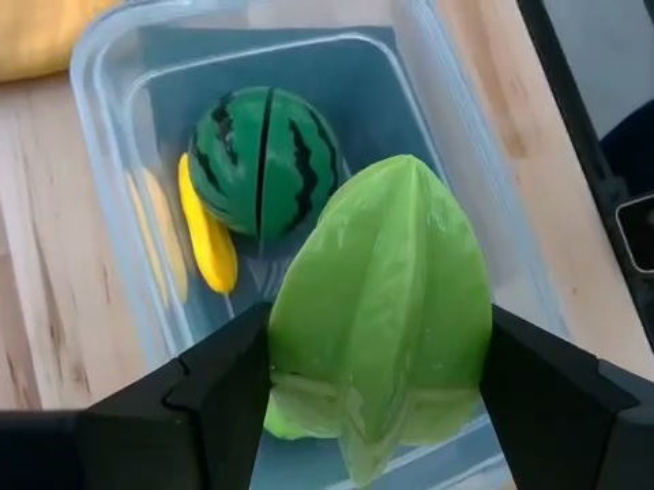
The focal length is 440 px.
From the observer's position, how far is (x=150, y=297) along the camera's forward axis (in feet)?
0.40

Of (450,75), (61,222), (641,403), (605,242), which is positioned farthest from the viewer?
(605,242)

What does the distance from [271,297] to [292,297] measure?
4.95 inches

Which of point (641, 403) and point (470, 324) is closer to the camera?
point (641, 403)

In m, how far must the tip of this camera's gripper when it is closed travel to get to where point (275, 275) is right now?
0.12

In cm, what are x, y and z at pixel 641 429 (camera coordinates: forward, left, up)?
(5.3, -3.9, -2.3)

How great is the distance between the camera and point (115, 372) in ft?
0.65

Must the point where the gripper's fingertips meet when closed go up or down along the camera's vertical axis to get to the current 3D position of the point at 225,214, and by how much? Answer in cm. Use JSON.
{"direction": "up", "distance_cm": 3.2}

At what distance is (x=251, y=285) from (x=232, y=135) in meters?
0.08

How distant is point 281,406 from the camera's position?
0.10m

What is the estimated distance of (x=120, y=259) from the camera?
0.12 m

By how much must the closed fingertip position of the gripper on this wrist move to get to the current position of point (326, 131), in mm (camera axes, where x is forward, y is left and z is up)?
(62, 14, 64)

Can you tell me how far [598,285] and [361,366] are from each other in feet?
0.77

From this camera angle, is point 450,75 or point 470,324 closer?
point 470,324

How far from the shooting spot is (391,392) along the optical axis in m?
0.09

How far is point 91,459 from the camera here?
38mm

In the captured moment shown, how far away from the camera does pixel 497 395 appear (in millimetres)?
89

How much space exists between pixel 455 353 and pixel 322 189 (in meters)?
0.10

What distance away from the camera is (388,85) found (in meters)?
0.18

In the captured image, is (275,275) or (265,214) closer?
(265,214)

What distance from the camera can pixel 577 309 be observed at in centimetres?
25.4

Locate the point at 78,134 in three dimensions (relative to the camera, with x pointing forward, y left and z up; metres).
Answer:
(0.216, 0.120, 0.054)

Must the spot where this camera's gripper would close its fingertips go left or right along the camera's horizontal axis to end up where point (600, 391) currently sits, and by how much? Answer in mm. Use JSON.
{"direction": "right", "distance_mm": 26}

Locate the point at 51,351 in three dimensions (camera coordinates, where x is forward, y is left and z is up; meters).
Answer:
(0.193, 0.119, -0.046)

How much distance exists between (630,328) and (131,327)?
28.0cm

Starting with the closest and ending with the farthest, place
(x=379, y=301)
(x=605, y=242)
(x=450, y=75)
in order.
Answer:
(x=379, y=301) → (x=450, y=75) → (x=605, y=242)
